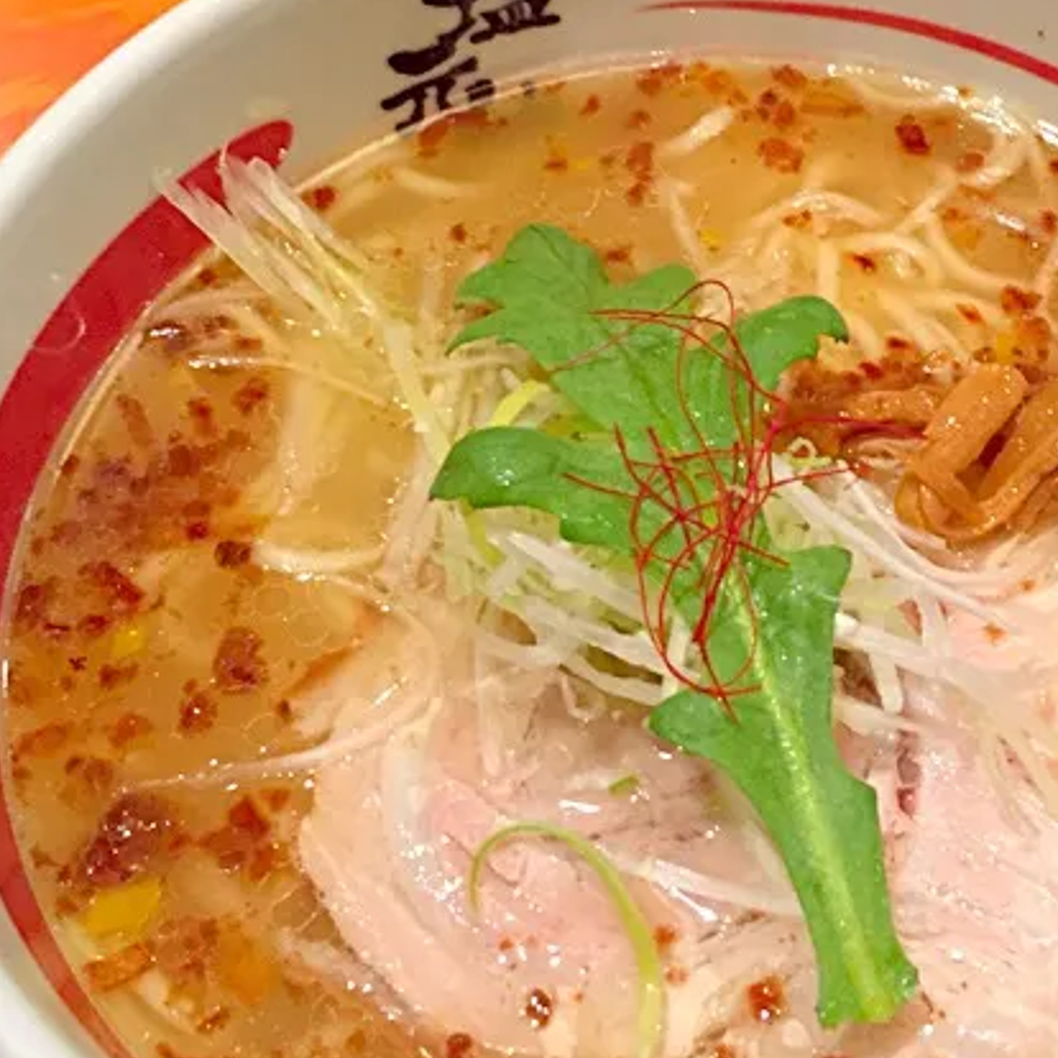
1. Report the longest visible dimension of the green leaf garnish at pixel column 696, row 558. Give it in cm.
10.6 cm
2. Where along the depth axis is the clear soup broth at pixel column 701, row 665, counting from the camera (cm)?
32.2 cm
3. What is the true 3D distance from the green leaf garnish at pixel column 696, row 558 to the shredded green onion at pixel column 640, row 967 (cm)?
5.0 cm
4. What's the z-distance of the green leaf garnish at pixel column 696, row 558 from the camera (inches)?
12.7 in
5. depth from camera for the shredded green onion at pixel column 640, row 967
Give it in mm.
318 mm
